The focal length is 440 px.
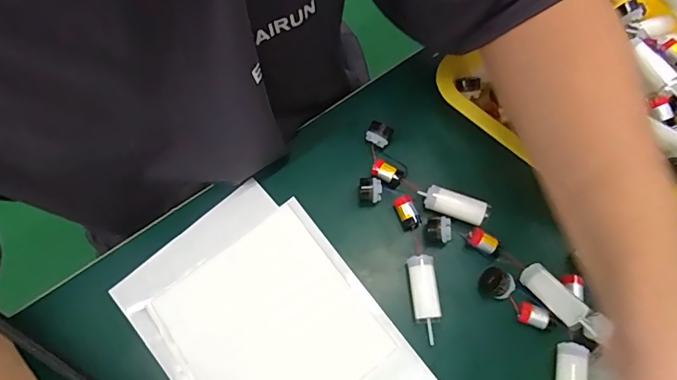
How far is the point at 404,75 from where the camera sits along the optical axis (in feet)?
1.442

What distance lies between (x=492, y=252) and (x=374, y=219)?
0.324 ft

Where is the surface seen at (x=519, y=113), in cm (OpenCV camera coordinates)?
(13.5, -5.7, 33.3)

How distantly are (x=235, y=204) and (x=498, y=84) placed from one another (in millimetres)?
240

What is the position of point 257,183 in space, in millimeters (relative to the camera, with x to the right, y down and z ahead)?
(-71, -6, 391)

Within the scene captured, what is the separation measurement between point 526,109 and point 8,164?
1.176 feet

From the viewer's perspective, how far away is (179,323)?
0.355m

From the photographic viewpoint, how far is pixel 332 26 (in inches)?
13.34

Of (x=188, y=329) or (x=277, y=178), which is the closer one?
(x=188, y=329)

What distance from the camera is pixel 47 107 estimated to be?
264mm

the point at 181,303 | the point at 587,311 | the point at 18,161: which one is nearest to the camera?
the point at 18,161

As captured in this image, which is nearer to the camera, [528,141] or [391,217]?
[528,141]

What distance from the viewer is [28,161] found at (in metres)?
0.292

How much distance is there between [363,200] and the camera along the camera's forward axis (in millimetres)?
390

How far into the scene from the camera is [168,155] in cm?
34.6

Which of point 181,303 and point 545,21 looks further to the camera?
point 181,303

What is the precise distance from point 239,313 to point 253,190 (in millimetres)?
105

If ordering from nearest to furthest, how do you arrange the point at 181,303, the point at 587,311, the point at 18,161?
the point at 18,161
the point at 587,311
the point at 181,303

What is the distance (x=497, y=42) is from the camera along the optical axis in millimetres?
345

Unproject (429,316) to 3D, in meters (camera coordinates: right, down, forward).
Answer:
(0.070, 0.097, 0.342)

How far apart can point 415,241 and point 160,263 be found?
0.213 metres

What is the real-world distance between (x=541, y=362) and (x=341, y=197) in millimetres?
203

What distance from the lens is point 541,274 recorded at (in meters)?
0.347
